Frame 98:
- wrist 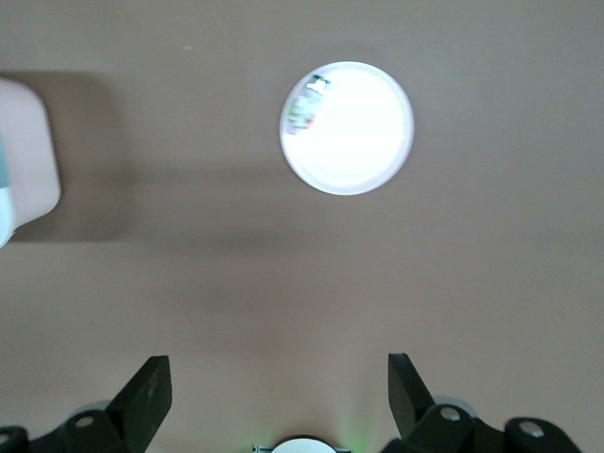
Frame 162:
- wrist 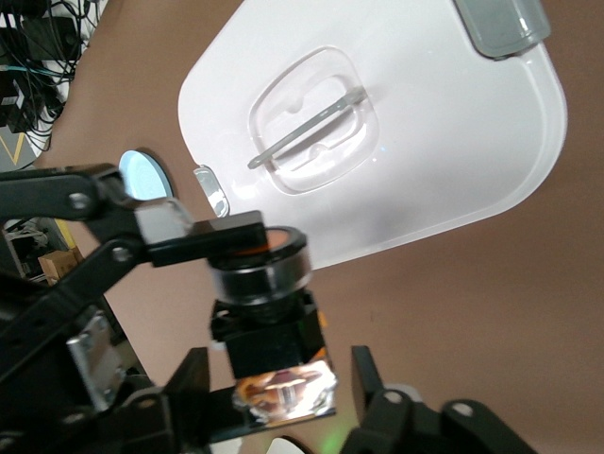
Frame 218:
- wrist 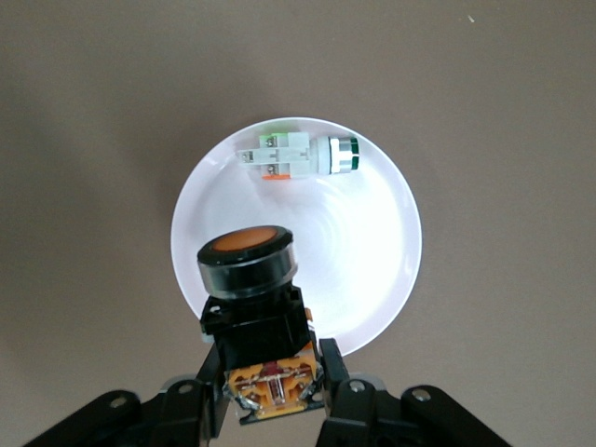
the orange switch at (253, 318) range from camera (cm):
12.4
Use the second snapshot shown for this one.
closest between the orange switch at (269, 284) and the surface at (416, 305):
orange switch at (269, 284)
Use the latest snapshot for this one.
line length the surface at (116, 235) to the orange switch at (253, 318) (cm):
20.4
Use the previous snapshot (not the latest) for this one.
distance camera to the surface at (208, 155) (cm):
39.6
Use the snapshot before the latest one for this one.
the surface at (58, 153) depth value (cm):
106.0
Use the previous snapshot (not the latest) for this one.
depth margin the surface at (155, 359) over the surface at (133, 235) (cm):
100.2
